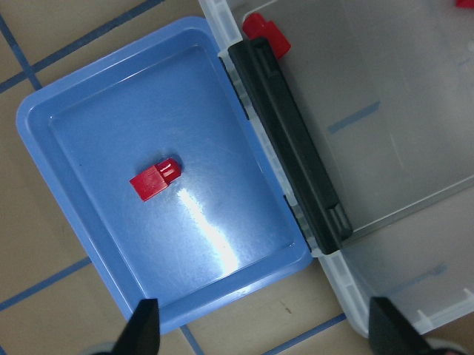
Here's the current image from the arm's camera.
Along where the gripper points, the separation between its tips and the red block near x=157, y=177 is 25.5 centimeters.
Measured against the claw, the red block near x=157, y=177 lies left.
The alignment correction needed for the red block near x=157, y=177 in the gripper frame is 11.0 centimeters to the left and 3.2 centimeters up.
